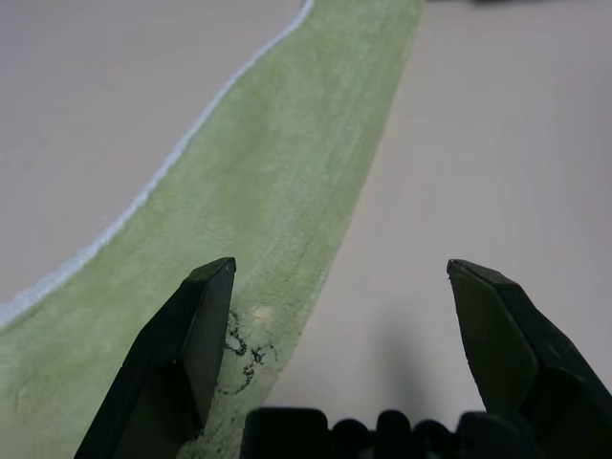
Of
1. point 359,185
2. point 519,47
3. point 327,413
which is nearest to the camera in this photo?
point 327,413

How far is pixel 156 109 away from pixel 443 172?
0.226 metres

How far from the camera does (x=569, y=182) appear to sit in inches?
9.20

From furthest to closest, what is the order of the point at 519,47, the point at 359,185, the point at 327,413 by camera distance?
the point at 519,47 > the point at 359,185 > the point at 327,413

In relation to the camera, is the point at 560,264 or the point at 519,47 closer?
the point at 560,264

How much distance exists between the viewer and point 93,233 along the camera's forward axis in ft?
0.761

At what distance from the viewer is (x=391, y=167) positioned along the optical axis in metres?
0.252

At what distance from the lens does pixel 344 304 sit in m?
0.197

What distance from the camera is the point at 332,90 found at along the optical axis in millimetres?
278

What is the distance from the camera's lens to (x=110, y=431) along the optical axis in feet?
0.207

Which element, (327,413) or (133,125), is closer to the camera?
(327,413)

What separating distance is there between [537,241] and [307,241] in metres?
0.129

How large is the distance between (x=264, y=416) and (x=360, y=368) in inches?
4.82

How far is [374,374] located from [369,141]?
0.509ft

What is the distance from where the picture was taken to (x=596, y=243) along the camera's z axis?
0.677 feet

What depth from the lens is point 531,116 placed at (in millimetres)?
275

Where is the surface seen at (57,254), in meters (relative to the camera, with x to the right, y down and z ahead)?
(-0.150, 0.012, 0.226)

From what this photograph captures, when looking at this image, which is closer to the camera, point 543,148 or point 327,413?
point 327,413

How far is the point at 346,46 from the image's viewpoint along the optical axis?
1.031 feet

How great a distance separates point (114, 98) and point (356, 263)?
0.255 metres

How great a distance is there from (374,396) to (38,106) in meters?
0.356

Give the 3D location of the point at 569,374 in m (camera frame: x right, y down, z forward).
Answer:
(0.049, 0.026, 0.071)

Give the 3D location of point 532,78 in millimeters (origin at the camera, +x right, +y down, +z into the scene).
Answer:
(180, -126, 302)
